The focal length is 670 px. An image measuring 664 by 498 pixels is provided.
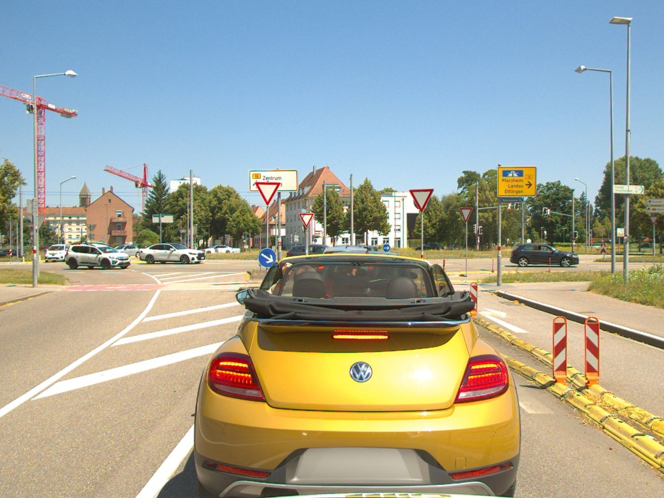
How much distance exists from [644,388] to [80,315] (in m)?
12.9

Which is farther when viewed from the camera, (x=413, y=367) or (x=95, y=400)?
(x=95, y=400)

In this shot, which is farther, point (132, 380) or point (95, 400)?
point (132, 380)

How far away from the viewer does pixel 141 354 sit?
9856 millimetres

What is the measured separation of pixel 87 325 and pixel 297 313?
11426 mm

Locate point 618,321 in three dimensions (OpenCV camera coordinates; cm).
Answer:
(551, 134, 1266)

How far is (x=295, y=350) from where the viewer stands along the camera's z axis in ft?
11.3

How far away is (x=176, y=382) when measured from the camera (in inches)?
299

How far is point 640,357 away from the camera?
9336mm

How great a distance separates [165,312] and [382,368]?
13512 mm

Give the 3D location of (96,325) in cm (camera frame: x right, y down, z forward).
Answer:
(-470, 147, 1366)

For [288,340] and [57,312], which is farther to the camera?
[57,312]

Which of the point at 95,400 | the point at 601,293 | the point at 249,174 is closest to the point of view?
the point at 95,400

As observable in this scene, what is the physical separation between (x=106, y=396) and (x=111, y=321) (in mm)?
8080

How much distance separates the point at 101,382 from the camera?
25.7 ft

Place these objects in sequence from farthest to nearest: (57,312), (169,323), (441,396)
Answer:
(57,312) → (169,323) → (441,396)

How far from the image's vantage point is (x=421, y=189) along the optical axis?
70.6 feet

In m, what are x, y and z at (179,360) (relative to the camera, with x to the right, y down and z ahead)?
(-2.04, 1.42, 9.09)

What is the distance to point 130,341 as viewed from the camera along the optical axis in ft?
36.7

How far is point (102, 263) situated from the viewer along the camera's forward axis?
4449 cm

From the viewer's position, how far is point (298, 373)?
3.34 metres

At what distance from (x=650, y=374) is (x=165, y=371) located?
19.6 ft

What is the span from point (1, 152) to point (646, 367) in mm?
36908
